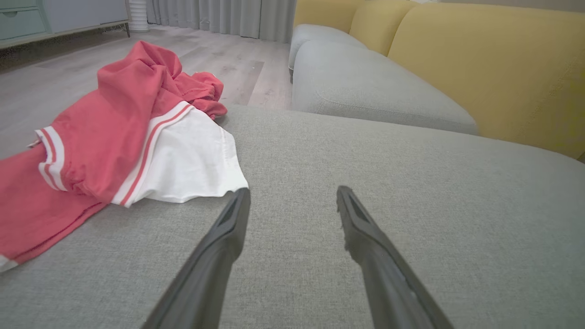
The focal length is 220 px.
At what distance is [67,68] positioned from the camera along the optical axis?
4.702 feet

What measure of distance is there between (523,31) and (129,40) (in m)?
3.03

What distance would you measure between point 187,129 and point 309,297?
8.47 inches

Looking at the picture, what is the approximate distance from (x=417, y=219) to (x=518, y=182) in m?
0.23

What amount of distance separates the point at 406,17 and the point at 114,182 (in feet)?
5.63

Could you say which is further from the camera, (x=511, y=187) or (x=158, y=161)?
(x=511, y=187)

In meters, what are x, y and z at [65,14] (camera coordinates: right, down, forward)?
(-1.748, -1.228, 1.576)

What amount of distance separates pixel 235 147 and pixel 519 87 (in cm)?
85.0

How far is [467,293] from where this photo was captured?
0.611 feet

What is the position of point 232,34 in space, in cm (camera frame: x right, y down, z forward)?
(-89.3, -208.8, 329.3)

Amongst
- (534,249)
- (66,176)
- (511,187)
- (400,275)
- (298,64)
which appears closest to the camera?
(400,275)

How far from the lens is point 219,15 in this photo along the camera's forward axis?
317.9 centimetres

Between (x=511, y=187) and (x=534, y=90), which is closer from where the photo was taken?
(x=511, y=187)

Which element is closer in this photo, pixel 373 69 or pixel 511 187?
pixel 511 187

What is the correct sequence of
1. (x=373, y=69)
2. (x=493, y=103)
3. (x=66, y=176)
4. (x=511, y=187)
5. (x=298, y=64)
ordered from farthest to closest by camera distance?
(x=298, y=64), (x=373, y=69), (x=493, y=103), (x=511, y=187), (x=66, y=176)

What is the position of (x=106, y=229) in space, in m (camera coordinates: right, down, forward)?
(-0.161, 0.048, 0.188)

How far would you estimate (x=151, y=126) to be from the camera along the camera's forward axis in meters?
0.23

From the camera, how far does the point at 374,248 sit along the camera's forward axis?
0.07 m

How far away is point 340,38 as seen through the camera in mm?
1756

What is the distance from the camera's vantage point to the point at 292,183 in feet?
0.84

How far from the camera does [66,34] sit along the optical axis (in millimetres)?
1628

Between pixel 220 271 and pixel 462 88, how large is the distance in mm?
1079

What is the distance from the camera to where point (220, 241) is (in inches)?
2.94
